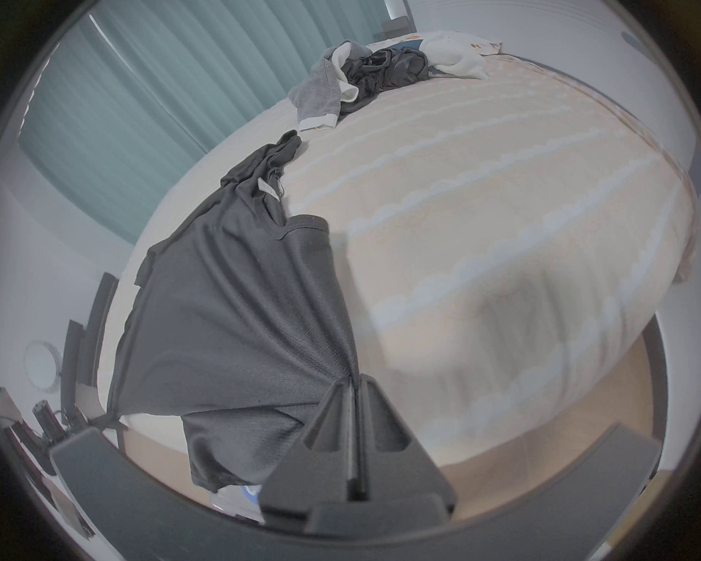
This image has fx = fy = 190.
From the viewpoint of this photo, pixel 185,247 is 21 cm away.
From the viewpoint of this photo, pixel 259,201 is 20 cm away.
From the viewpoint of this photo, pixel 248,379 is 12 cm away.
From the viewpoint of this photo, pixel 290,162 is 26 cm away.
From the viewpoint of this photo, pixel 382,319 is 12 cm away.
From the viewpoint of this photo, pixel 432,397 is 9 cm away.
